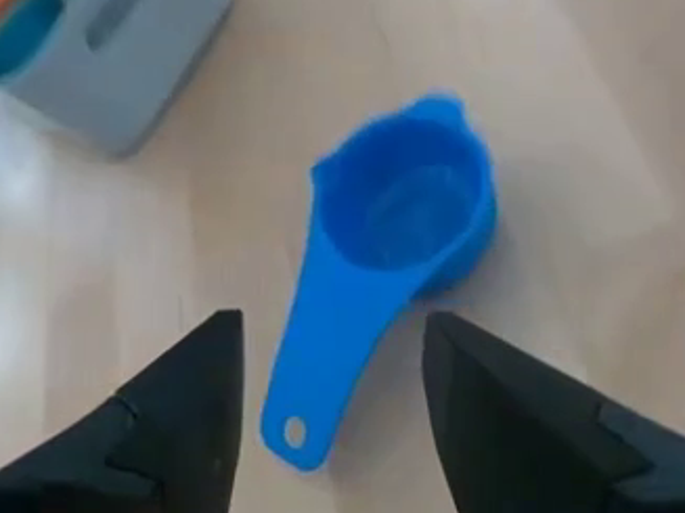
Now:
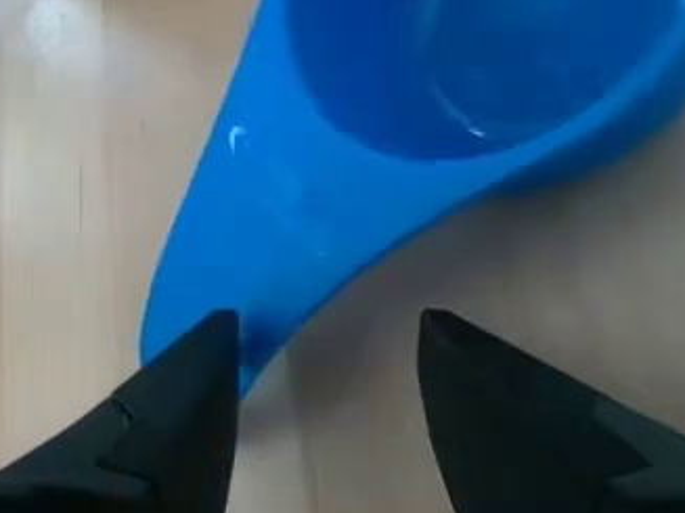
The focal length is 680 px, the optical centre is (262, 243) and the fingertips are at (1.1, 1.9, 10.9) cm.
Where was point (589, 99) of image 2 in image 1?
[446, 245]
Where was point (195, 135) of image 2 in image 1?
[275, 277]
